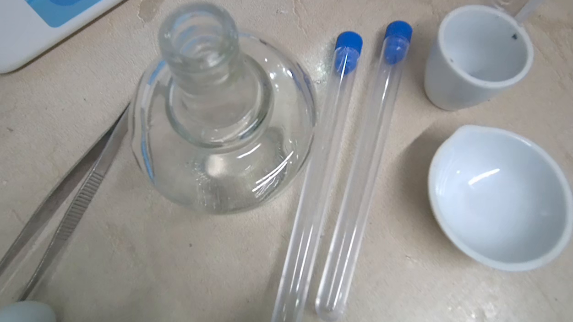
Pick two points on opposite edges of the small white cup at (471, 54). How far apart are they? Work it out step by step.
True span ≈ 4.4 cm
Edges: (448, 14), (494, 94)
Apparent span = √((494 - 448)² + (94 - 14)²) = 92 px
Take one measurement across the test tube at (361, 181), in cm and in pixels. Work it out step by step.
True span ≈ 16.0 cm
Edges: (326, 320), (402, 21)
Apparent span = √((402 - 326)² + (320 - 21)²) = 309 px
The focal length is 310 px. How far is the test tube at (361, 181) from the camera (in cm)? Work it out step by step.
Distance = focal length · true span / apparent span = 310 · 16.0 / 309 = 16.1 cm
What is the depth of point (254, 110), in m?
0.115
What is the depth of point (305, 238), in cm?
16.0
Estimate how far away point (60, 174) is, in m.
0.169
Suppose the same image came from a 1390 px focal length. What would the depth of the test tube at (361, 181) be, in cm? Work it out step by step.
Distance = focal length · true span / apparent span = 1390 · 16.0 / 309 = 72.0 cm
